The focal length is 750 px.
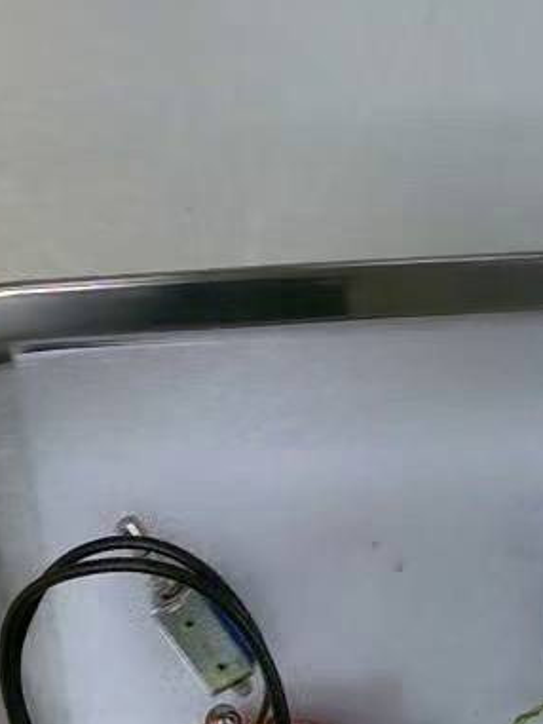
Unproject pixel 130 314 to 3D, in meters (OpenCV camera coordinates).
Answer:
(-0.029, -0.009, 0.152)

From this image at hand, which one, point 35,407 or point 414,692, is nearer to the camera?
point 35,407

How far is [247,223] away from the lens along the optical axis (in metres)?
0.180

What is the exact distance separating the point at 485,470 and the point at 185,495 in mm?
79

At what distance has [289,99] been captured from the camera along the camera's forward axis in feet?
0.576

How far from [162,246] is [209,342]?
25 mm

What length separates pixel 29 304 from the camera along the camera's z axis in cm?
15.0

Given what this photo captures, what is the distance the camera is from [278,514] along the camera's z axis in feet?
0.635

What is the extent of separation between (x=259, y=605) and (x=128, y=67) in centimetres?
13.7

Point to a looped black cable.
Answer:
(112, 567)

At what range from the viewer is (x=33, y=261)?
177 millimetres

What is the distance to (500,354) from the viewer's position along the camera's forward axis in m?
0.191

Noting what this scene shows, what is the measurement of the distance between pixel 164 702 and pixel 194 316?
0.118 metres

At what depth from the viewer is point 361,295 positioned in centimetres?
15.5

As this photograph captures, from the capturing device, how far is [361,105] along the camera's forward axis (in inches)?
6.99

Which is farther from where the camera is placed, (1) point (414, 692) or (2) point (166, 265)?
(1) point (414, 692)

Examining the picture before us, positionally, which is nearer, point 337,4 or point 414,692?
point 337,4

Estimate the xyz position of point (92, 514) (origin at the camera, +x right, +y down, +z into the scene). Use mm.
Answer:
(-46, 39, 188)
